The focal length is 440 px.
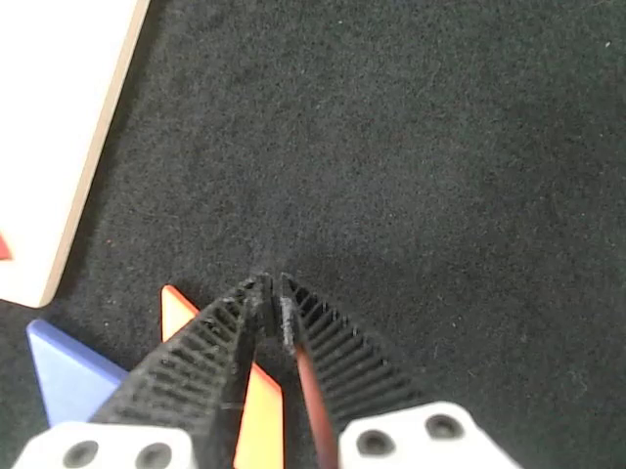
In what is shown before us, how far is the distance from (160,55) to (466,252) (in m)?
0.116

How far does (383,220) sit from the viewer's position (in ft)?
0.474

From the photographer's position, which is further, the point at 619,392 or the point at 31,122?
the point at 619,392

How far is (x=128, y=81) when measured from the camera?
0.137 meters

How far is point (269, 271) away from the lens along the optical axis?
0.142 metres

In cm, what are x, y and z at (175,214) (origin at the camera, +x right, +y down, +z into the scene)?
(-4.1, -0.4, 13.9)

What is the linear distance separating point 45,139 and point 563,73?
16.6 centimetres

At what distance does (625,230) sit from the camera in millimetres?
152

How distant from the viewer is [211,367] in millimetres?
94

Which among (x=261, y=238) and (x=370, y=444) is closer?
(x=370, y=444)

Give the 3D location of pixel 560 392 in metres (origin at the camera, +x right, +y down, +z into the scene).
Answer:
(0.086, 0.056, 0.151)

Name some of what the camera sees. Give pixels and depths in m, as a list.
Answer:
- purple triangle (68, 375): 0.128 m

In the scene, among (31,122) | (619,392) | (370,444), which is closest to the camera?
(370,444)

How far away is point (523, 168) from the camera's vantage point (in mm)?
148

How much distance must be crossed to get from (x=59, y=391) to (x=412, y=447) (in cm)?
10.5

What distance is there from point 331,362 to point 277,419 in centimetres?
5.2

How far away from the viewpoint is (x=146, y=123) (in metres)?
0.138

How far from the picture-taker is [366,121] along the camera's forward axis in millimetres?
143
